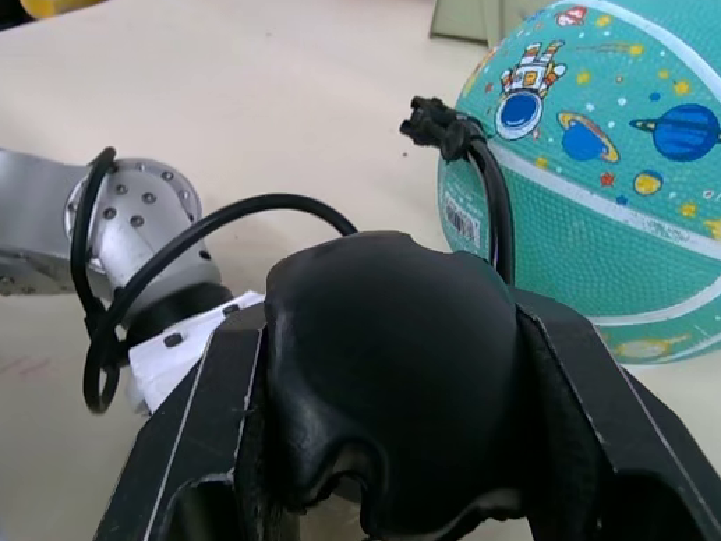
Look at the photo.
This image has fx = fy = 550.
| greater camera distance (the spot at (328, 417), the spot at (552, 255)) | the spot at (552, 255) |
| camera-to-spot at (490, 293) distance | 7.6 cm |
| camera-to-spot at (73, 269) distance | 21.8 cm |
